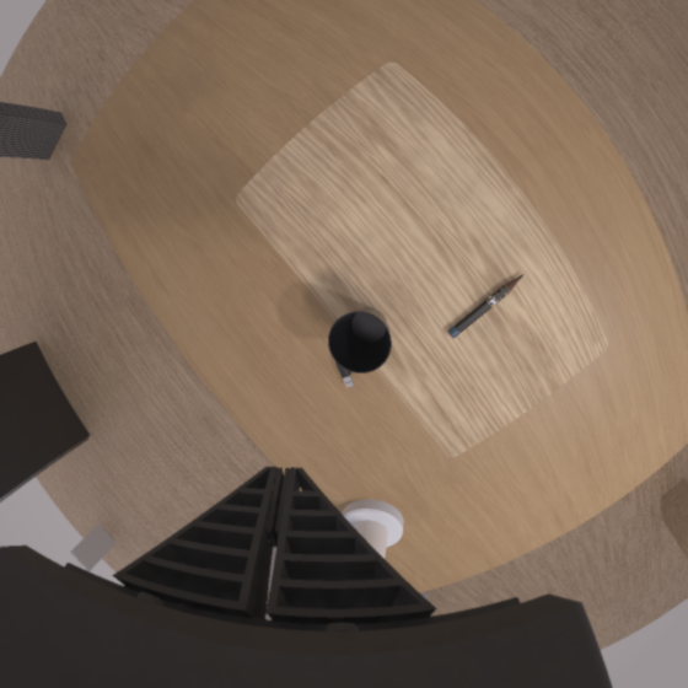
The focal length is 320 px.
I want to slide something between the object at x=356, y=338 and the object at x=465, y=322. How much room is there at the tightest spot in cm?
6.0 cm
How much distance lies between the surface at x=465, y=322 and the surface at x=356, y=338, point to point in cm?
10.9 cm
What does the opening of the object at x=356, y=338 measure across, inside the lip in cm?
5.1 cm
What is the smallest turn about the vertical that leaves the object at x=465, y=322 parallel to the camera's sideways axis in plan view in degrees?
43 degrees
